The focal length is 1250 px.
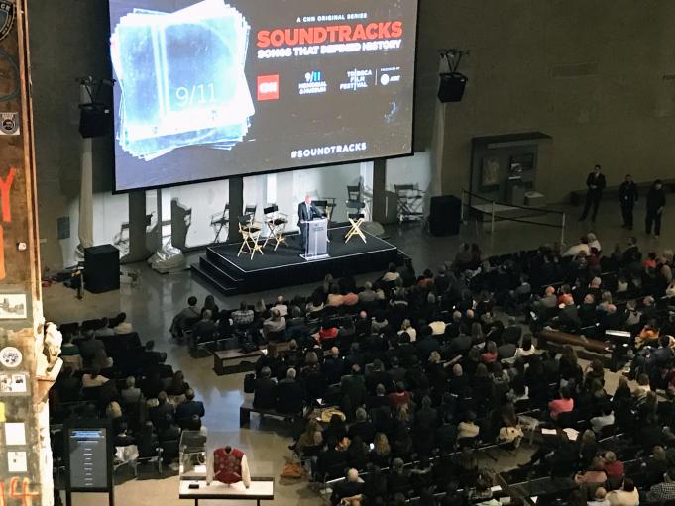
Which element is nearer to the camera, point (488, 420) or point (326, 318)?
point (488, 420)

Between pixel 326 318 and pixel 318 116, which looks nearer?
pixel 326 318

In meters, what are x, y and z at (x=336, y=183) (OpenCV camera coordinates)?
(-0.02, -1.45, 26.08)

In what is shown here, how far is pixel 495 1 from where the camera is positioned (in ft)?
87.4

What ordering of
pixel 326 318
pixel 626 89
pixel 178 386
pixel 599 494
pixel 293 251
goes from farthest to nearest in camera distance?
pixel 626 89
pixel 293 251
pixel 326 318
pixel 178 386
pixel 599 494

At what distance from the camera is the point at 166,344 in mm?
20457

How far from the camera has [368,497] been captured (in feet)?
48.1

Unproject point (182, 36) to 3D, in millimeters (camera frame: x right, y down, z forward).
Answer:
(-2780, -3904, 22488)

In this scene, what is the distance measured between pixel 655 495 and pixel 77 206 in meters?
12.5

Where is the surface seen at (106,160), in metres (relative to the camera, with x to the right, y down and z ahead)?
(-4.25, -1.69, 23.02)

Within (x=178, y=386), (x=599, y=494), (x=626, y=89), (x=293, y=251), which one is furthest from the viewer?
(x=626, y=89)

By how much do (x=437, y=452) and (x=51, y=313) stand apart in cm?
837

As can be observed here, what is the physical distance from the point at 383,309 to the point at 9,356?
10.6m

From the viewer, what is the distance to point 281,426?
17.6 meters

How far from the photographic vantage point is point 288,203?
2554cm

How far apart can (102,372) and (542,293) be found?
841 centimetres

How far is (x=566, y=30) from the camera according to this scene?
91.5 ft

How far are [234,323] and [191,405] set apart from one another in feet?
12.0

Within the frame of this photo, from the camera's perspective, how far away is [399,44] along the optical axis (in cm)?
2496

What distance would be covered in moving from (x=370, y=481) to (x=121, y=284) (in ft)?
32.1

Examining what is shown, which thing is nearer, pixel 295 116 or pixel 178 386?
pixel 178 386

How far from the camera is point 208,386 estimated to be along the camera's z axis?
744 inches

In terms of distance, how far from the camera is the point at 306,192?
84.3ft
